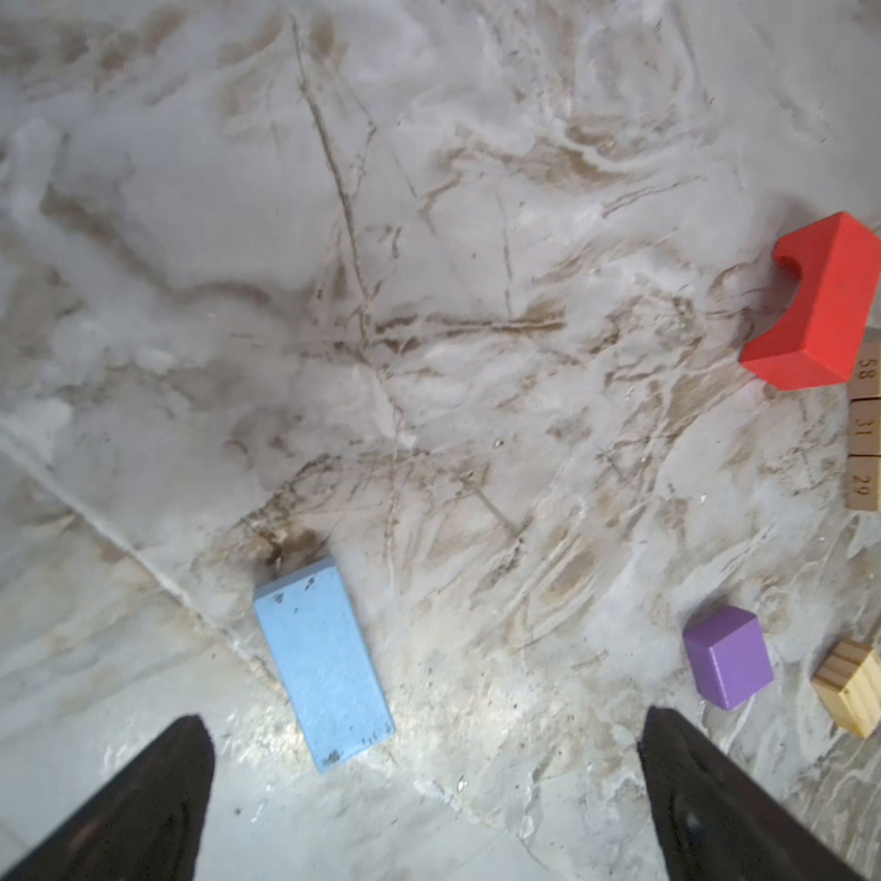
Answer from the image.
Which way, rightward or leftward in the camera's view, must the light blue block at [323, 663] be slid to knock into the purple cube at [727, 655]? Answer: Rightward
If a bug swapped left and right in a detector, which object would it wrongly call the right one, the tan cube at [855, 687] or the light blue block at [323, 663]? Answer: The light blue block
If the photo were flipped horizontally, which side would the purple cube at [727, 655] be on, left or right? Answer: Left
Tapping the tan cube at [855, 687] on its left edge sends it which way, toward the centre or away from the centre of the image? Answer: Away from the centre
